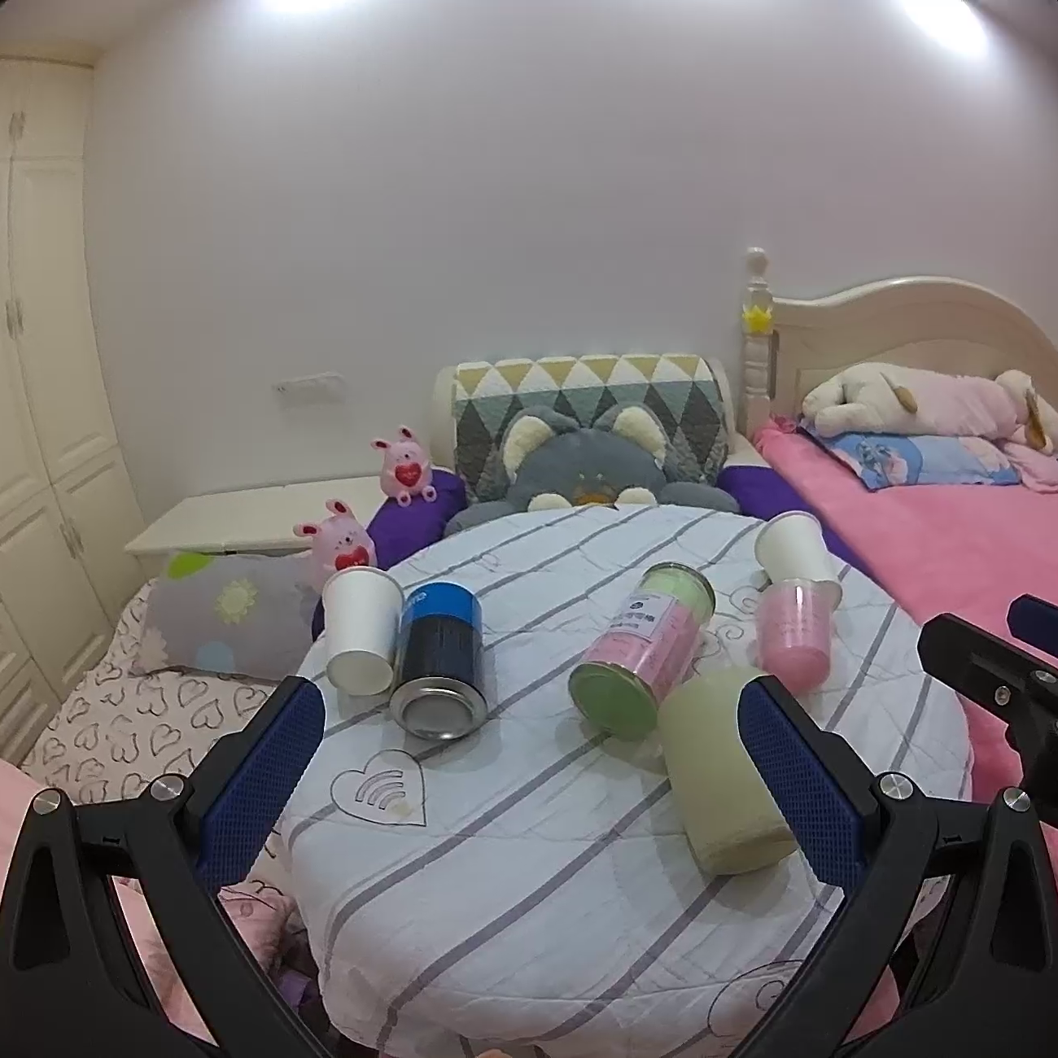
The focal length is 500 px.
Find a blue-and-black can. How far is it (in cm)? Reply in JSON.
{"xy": [437, 703], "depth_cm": 30.9}
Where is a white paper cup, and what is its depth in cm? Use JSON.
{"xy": [360, 601], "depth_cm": 38.3}
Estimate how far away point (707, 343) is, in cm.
124.2
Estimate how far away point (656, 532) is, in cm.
56.5
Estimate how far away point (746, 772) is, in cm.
21.3
